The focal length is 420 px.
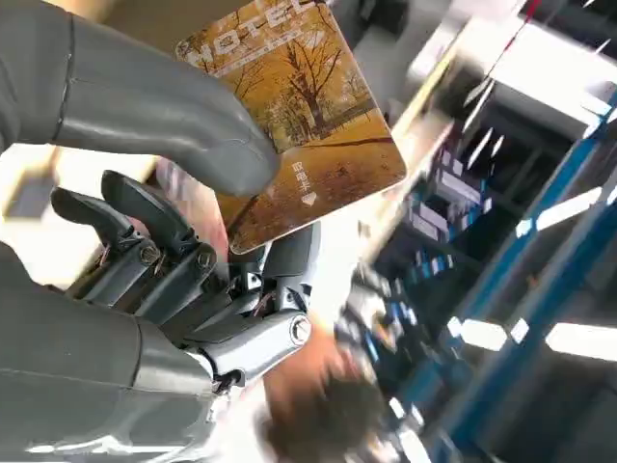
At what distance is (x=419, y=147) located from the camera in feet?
10.07

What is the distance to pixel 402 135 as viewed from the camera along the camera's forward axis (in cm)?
307.5

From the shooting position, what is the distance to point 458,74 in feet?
9.86

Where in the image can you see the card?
(303,120)

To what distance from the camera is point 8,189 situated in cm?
44.3

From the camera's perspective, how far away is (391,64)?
3.15 metres

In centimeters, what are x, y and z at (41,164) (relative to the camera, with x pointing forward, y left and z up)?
(46.5, 31.5, 7.9)

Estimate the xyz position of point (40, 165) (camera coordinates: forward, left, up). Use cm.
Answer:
(46.3, 31.5, 7.8)

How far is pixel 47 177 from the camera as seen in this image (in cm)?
47.9

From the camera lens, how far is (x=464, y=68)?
9.816 ft

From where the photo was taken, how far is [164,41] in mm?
377
